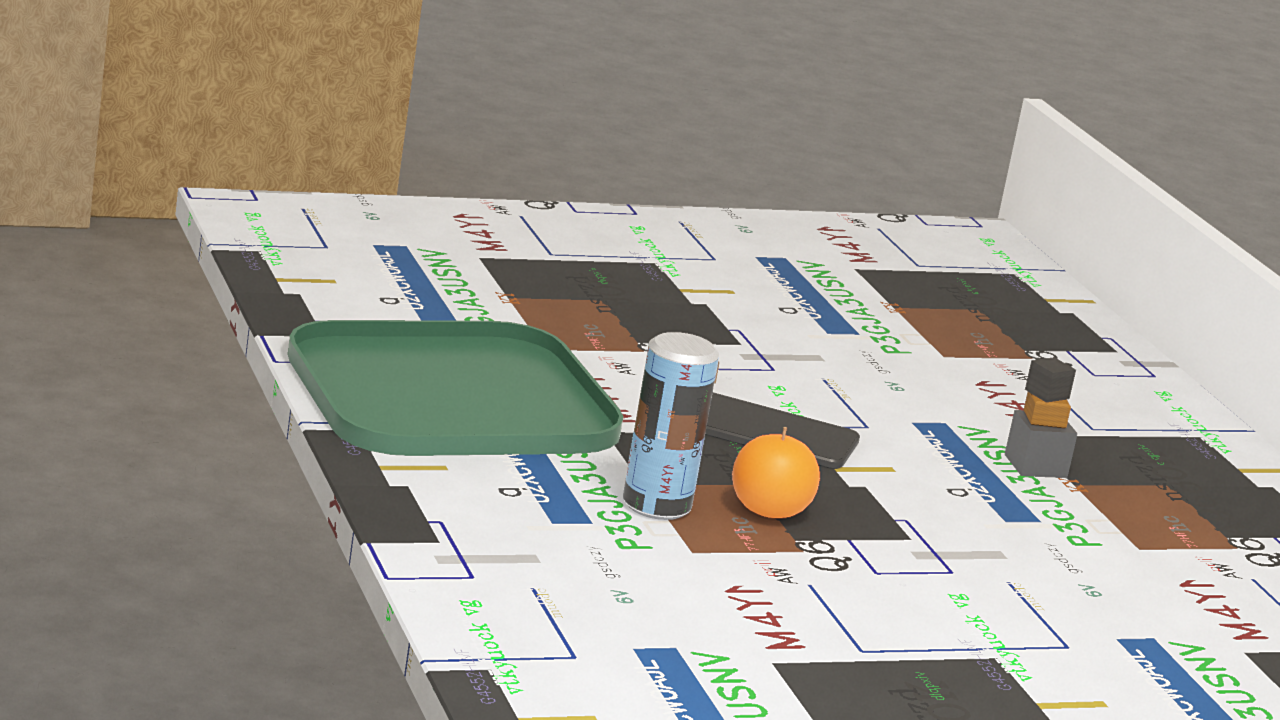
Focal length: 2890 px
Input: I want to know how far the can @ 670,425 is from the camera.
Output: 2.14 m
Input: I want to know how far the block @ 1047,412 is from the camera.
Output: 2.35 m
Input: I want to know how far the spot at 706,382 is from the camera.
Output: 2.13 m
